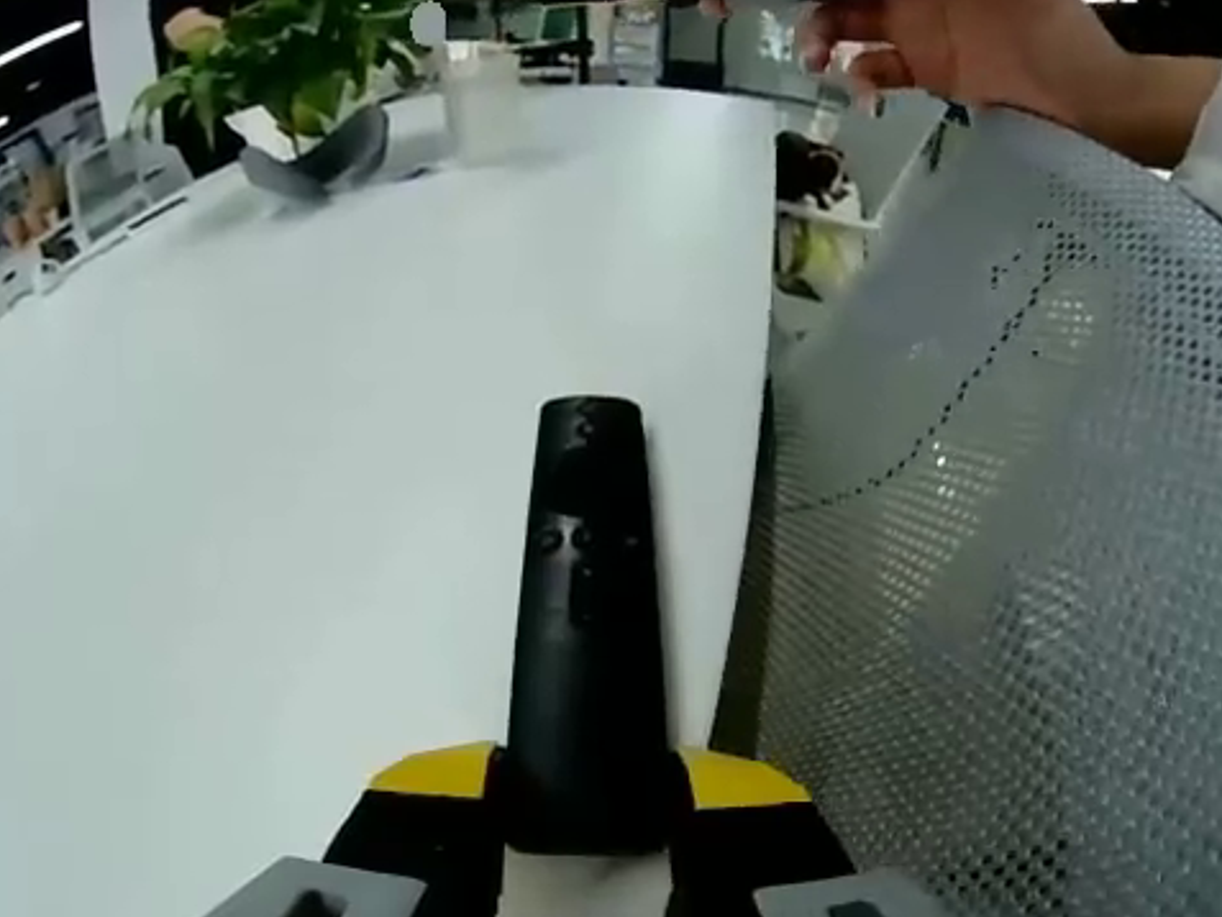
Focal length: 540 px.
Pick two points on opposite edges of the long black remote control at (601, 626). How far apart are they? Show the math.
Real size: about 3.5 cm
Edge pixels: (518, 626), (659, 626)
Apparent size = 659 - 518 = 141 px
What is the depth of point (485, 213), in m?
0.392
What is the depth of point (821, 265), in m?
0.939
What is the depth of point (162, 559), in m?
0.164
